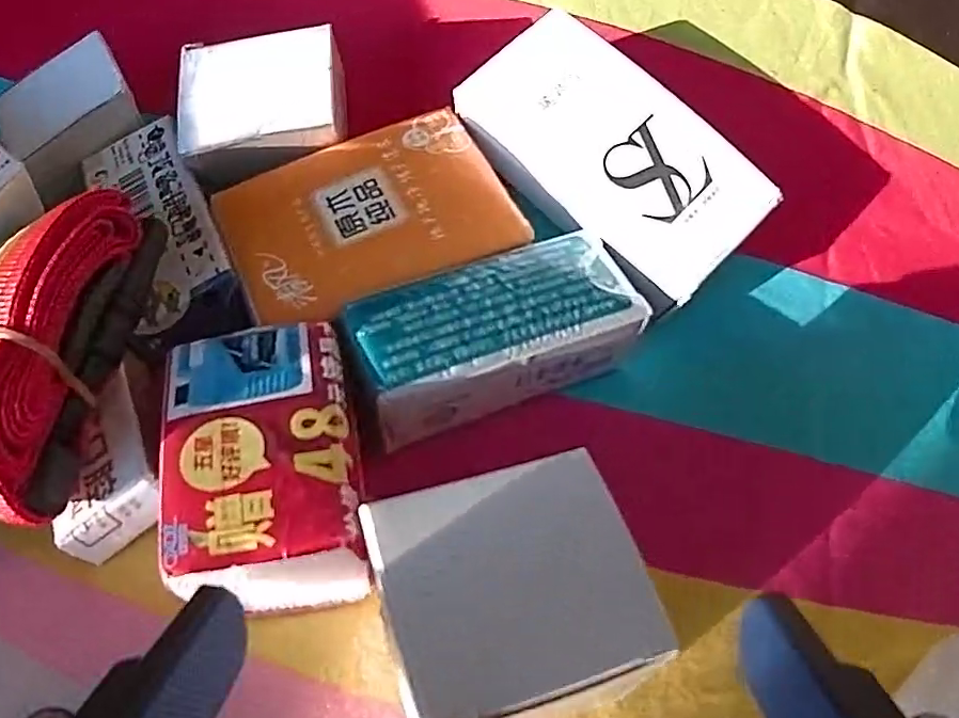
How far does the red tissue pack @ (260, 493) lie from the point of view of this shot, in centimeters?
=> It's roughly 11 centimeters from the lens.
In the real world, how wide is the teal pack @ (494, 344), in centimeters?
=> 3 centimeters
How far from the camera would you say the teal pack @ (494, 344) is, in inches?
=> Estimated at 5 inches.
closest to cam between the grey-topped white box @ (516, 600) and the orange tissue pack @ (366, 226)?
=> The grey-topped white box, by the look of it.
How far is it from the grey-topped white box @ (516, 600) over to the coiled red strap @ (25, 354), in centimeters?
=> Somewhere around 10 centimeters.
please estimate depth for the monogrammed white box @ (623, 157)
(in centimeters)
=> Close to 15 centimeters.
